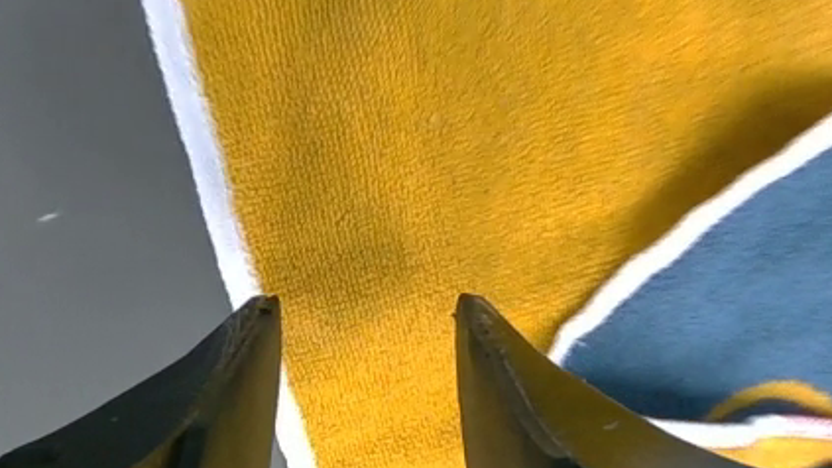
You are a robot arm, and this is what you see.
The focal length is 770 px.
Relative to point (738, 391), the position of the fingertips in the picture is higher.
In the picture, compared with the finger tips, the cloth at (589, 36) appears higher.
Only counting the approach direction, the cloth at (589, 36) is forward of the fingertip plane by 4.7cm.
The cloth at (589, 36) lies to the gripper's right.
